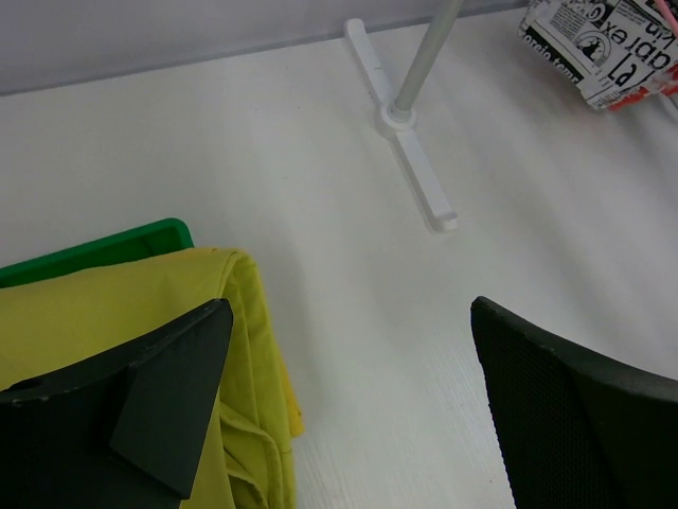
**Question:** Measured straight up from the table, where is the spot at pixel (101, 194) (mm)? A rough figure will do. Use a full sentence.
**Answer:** The spot at pixel (101, 194) is 0 mm above the table.

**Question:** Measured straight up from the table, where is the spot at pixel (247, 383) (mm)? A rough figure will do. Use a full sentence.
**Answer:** The spot at pixel (247, 383) is 119 mm above the table.

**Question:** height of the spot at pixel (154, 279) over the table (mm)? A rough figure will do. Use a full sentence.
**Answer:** Measured up from the table, the spot at pixel (154, 279) is at 175 mm.

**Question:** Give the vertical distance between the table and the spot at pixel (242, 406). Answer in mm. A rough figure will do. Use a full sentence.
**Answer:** Measured up from the table, the spot at pixel (242, 406) is at 115 mm.

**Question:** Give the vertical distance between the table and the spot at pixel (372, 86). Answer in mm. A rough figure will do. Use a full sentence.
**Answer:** Relative to the table, the height of the spot at pixel (372, 86) is 17 mm.

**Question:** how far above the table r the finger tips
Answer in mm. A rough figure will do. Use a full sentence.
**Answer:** The tool tip's height over the table is 356 mm.

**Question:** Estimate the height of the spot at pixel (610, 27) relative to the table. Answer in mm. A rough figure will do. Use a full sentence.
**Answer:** Measured up from the table, the spot at pixel (610, 27) is at 162 mm.

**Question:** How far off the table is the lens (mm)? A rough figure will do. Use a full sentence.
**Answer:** The lens's height over the table is 502 mm.

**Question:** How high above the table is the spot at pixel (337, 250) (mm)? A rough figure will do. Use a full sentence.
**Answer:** Measured up from the table, the spot at pixel (337, 250) is at 0 mm.

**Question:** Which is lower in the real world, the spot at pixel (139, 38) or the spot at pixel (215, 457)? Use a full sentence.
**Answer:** Of the spot at pixel (139, 38) and the spot at pixel (215, 457), the spot at pixel (139, 38) is lower.

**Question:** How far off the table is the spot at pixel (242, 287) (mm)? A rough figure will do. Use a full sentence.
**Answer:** Measured up from the table, the spot at pixel (242, 287) is at 135 mm.

